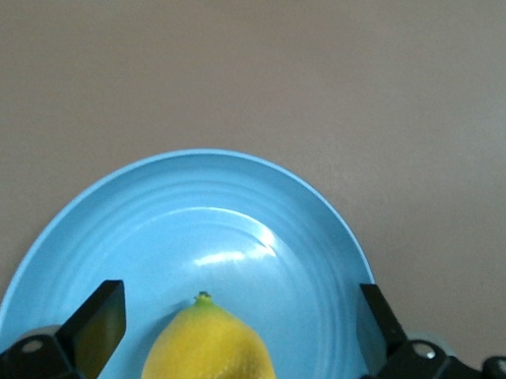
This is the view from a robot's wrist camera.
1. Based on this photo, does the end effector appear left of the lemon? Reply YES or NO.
NO
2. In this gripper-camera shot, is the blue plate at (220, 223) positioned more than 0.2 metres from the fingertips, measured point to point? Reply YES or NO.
NO
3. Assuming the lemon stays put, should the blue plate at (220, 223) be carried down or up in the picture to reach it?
Down
